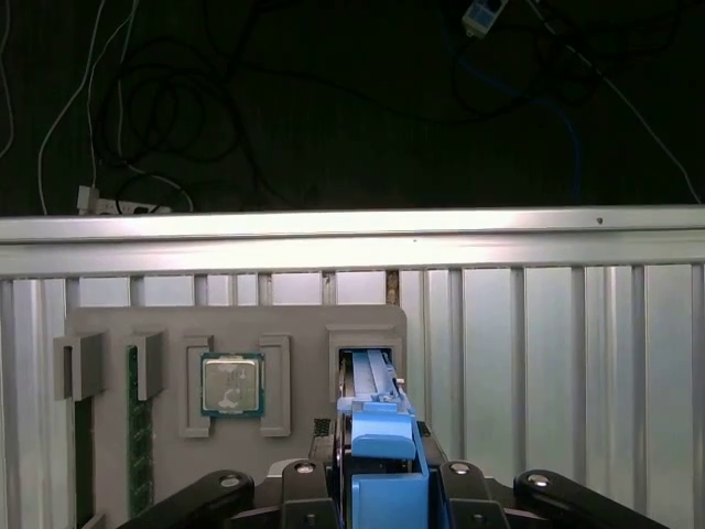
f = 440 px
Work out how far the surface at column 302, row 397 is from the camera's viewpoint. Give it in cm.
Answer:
around 26.6cm
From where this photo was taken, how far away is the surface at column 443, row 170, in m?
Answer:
around 1.100m
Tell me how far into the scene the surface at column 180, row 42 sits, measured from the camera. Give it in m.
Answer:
around 1.083m
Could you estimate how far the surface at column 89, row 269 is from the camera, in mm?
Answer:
around 269mm
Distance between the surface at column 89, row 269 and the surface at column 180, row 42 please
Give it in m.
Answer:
around 1.030m
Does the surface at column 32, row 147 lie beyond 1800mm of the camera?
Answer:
nope
